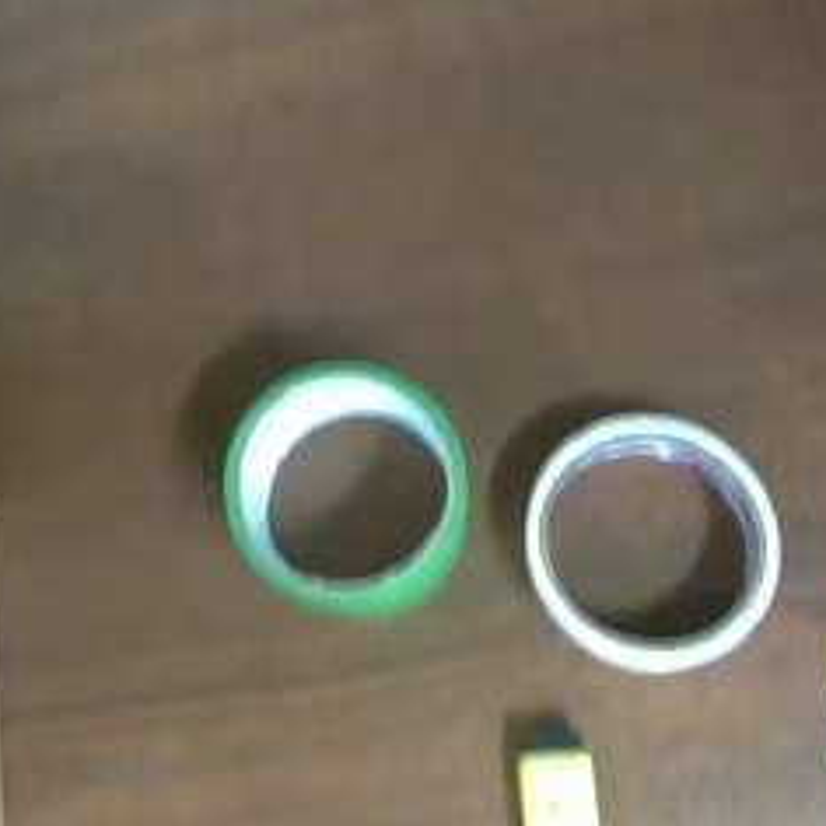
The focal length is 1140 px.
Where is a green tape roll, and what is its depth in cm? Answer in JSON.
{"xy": [330, 393], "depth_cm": 44.7}
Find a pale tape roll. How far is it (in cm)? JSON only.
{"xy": [642, 435], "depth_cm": 43.6}
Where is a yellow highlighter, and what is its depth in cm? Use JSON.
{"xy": [558, 785], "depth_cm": 39.9}
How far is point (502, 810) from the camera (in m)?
0.413
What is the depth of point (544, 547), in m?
0.421
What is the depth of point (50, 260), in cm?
52.6
